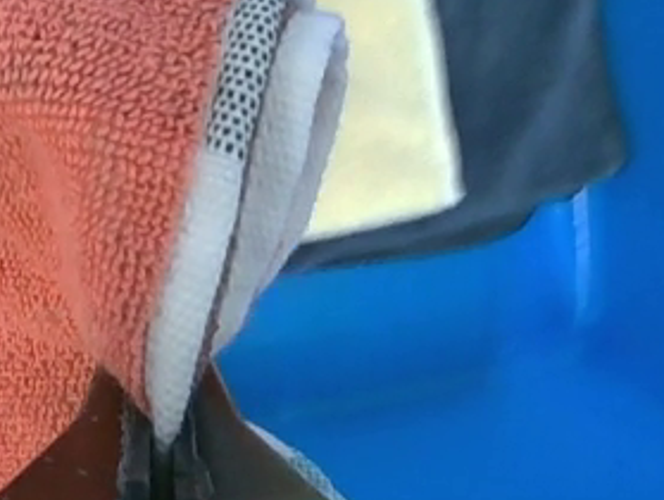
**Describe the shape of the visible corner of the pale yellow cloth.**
Roughly a right angle

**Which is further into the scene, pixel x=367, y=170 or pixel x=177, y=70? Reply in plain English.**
That's pixel x=367, y=170.

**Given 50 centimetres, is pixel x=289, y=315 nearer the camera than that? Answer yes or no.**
Yes.

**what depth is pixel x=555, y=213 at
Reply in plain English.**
36.7 centimetres or so.

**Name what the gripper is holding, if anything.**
An orange cloth with a white edge

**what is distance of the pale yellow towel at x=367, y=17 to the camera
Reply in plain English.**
Approximately 29.3 centimetres.

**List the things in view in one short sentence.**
A gripper, an orange cloth with a white edge, a pale yellow cloth, a dark grey cloth and a blue bin-like container are in view.

